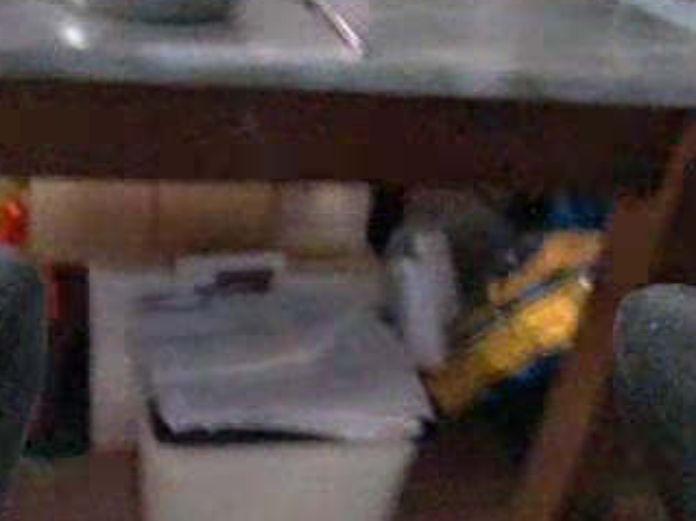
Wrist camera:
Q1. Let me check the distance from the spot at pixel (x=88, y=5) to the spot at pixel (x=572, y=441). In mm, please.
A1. approximately 550 mm

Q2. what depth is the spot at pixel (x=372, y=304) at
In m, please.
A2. approximately 1.144 m

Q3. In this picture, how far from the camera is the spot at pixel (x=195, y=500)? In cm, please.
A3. approximately 100.0 cm

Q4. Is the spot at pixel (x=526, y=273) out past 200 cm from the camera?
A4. no

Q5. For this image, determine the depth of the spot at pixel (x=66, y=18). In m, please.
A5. approximately 0.527 m

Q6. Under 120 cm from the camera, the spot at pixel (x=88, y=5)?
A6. yes

